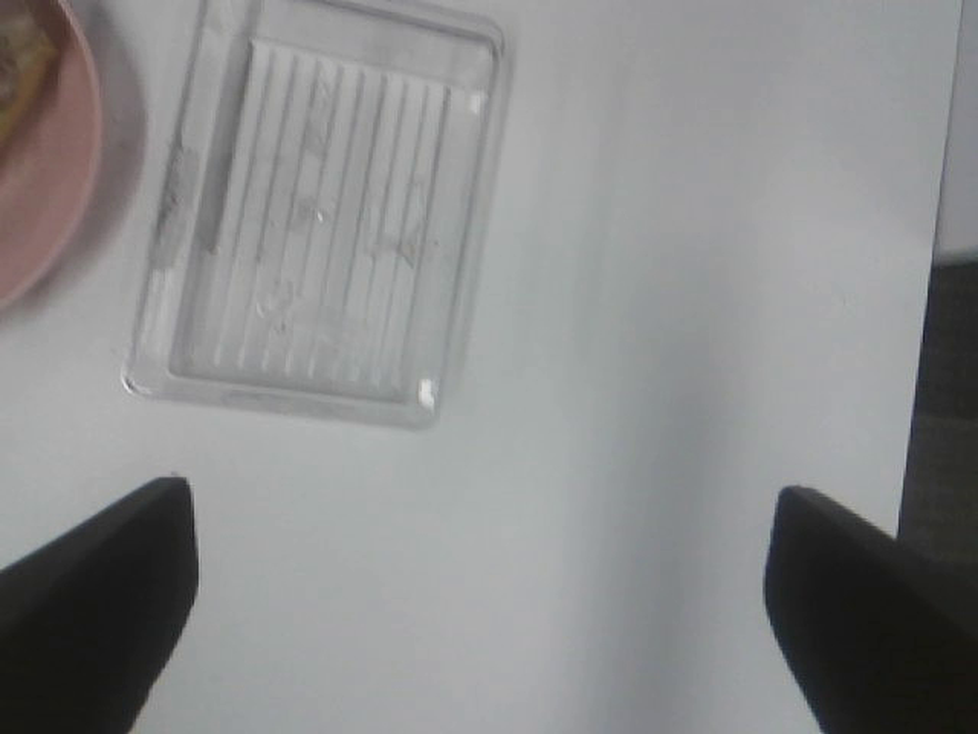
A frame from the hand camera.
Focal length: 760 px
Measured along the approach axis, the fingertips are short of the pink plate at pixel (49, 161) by 0.256 metres.
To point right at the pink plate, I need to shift 0.193 metres to the left and 0.023 metres up.
